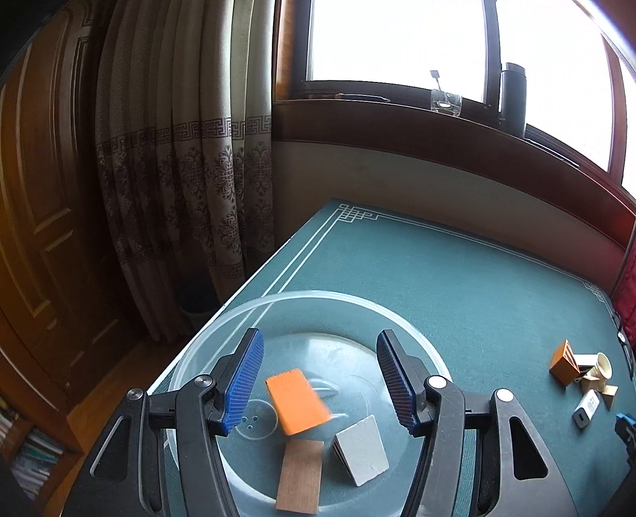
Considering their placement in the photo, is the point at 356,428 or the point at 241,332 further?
the point at 241,332

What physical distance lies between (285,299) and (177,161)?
611 millimetres

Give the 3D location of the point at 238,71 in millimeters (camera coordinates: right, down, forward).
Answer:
(-189, -470, 416)

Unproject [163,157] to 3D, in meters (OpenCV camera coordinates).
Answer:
(-0.460, -0.333, 0.565)

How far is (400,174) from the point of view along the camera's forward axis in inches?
19.60

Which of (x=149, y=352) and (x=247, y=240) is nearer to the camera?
(x=247, y=240)

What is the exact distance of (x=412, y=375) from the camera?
3.17 inches

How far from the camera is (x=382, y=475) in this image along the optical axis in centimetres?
13.2

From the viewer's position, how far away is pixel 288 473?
4.81 inches

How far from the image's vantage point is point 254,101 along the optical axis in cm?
48.2

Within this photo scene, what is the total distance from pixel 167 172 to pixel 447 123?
2.480ft

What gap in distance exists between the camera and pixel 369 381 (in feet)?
0.662

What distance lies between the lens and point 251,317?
0.229m

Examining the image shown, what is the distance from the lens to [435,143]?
426 millimetres

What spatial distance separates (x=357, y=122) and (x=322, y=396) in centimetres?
52.8

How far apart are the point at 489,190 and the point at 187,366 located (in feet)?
1.965

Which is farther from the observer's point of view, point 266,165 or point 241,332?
point 266,165

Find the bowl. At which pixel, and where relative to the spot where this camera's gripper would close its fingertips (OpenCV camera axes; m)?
[207, 338], offset (-0.098, 0.026, 0.064)
